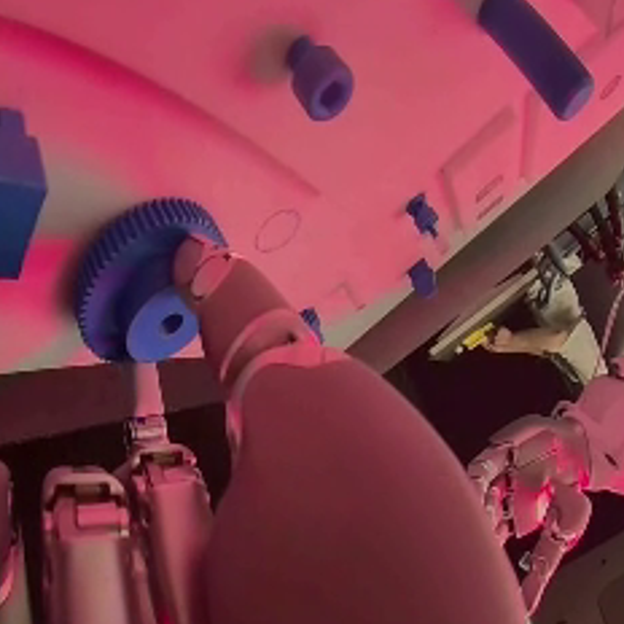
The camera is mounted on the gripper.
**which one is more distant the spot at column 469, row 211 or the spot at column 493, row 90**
The spot at column 469, row 211

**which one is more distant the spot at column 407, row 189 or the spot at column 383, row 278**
The spot at column 383, row 278

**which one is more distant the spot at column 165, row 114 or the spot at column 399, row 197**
The spot at column 399, row 197

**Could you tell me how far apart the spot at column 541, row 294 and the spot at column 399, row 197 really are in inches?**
61.3 in

